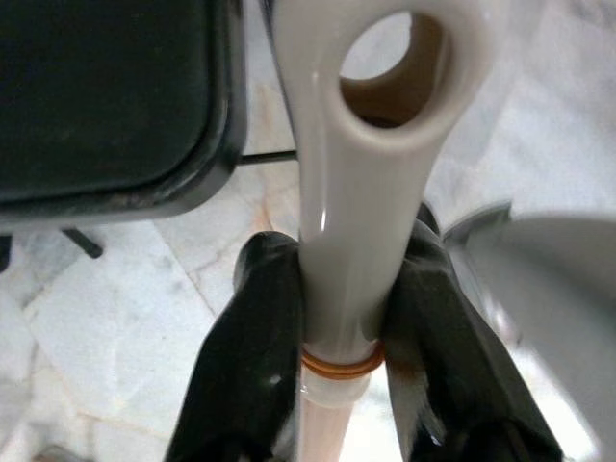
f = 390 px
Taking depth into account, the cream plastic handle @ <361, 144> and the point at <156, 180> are 0.246 m apart.
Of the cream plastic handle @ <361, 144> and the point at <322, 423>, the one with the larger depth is the point at <322, 423>.
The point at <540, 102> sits 0.634 m from the camera.
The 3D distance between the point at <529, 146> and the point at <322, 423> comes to 0.644 m.
